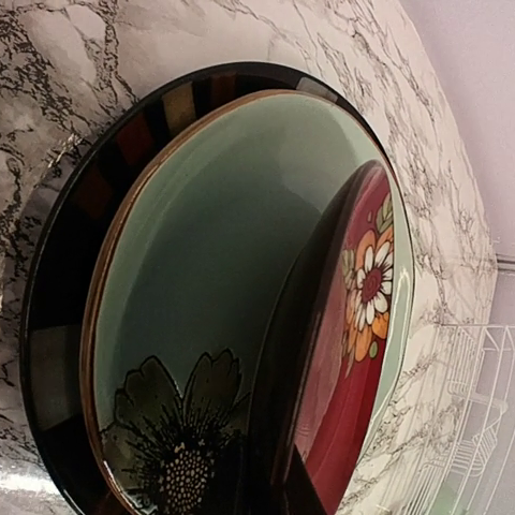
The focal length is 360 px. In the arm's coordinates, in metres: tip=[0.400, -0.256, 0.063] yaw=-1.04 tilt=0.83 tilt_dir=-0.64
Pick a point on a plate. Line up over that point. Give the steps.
Plate: pixel (84, 209)
Where the gripper would land: (187, 407)
Error right in the picture ~ -0.032 m
Error up in the picture ~ 0.068 m
Picture right, in the arm's axes = (cos(yaw), sin(yaw)) = (cos(-1.04), sin(-1.04)) = (0.506, -0.862)
Picture up, in the arm's axes = (-sin(yaw), cos(yaw)) = (0.862, 0.506)
Move = error right * picture right + error up * picture up = -0.032 * (0.506, -0.862) + 0.068 * (0.862, 0.506) = (0.042, 0.062) m
Goal = tip + move = (0.400, -0.256) + (0.042, 0.062) = (0.442, -0.194) m
Length of the move = sqrt(0.042**2 + 0.062**2) = 0.075 m
Lined up already (within 0.02 m)? 0.075 >= 0.02, so no
